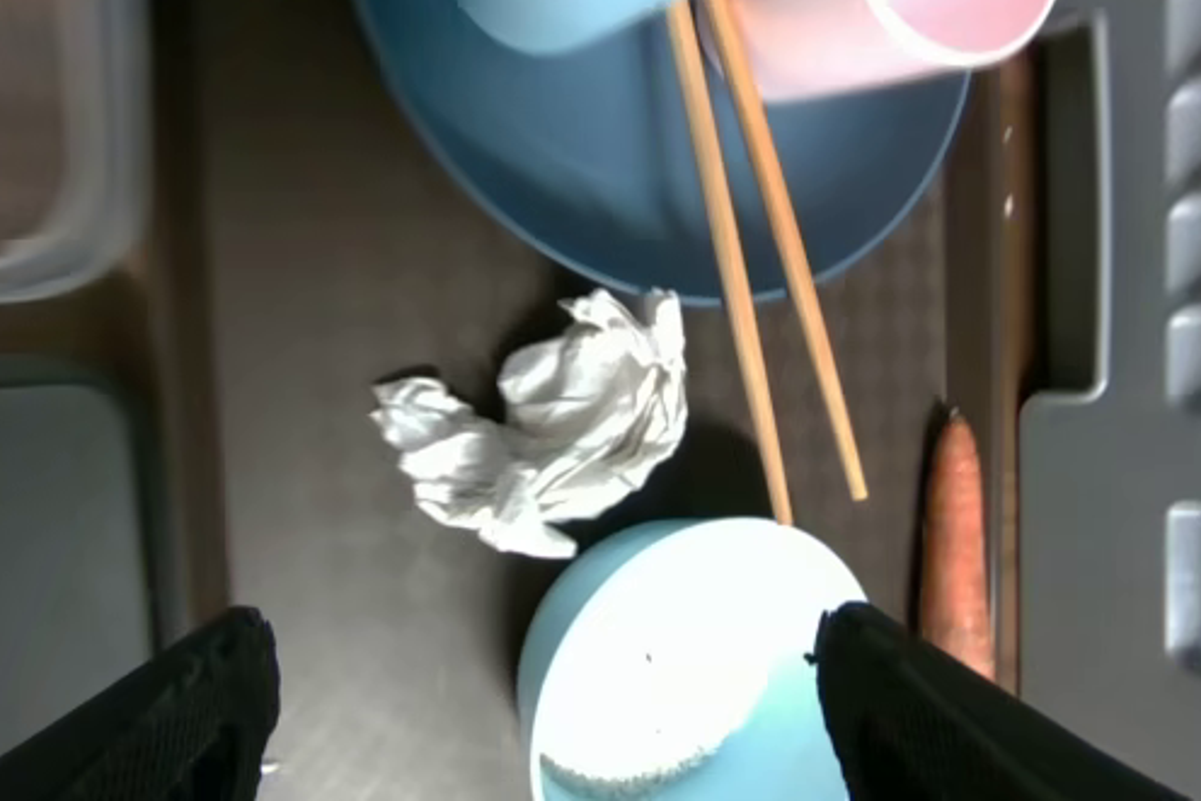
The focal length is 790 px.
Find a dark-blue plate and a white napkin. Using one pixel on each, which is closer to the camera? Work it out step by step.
Dark-blue plate: at (553, 131), depth ≈ 24.8 cm
White napkin: at (512, 477), depth ≈ 20.7 cm
Depths: 20.7 < 24.8
Closer: white napkin
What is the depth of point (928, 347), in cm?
31.2
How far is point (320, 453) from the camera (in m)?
0.230
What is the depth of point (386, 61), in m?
0.184
